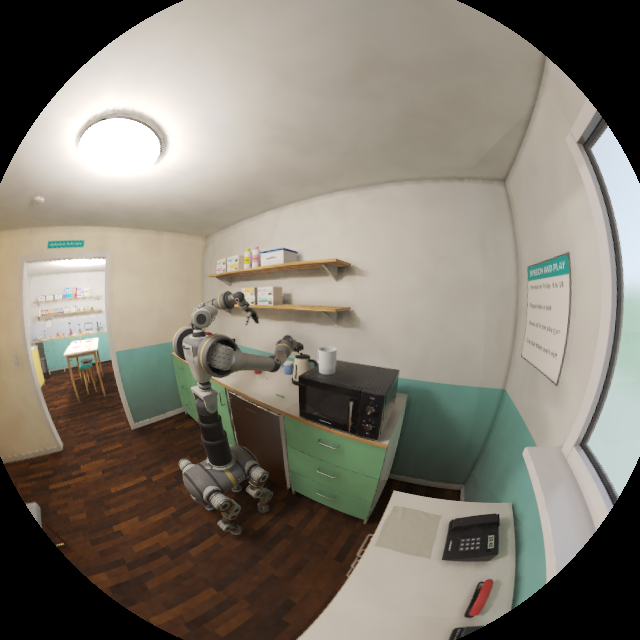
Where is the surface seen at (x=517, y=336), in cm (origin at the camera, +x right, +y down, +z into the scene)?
(123.5, 10.3, 89.4)

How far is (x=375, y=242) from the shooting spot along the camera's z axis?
1374 millimetres

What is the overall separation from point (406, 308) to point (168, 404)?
9.842 ft

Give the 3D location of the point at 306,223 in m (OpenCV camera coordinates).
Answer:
(-0.115, -0.819, 1.649)

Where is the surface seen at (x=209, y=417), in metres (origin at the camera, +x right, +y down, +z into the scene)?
(-0.587, 0.518, 0.923)

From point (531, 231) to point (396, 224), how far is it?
901 mm

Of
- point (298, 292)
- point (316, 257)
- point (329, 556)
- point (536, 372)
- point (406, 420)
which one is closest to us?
point (536, 372)

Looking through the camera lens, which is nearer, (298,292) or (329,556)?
(329,556)

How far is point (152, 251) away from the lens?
6.166 ft

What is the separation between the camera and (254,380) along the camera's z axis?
5.256 feet

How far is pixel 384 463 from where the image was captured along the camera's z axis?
91.1 centimetres

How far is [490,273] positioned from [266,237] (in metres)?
1.907

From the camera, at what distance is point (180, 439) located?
1754 millimetres

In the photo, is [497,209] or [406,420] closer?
[497,209]

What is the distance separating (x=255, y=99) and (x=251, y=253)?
1.382m

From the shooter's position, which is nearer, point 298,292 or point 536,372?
point 536,372

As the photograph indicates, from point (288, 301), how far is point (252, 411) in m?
0.967

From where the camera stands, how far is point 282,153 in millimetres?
944

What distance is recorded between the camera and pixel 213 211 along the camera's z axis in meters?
1.701

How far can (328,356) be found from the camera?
1.060m

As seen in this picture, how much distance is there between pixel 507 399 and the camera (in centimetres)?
88.7

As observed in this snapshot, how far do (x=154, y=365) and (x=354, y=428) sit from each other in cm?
249.1

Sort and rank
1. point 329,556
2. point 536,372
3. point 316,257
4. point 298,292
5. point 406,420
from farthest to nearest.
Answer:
point 298,292, point 316,257, point 406,420, point 329,556, point 536,372
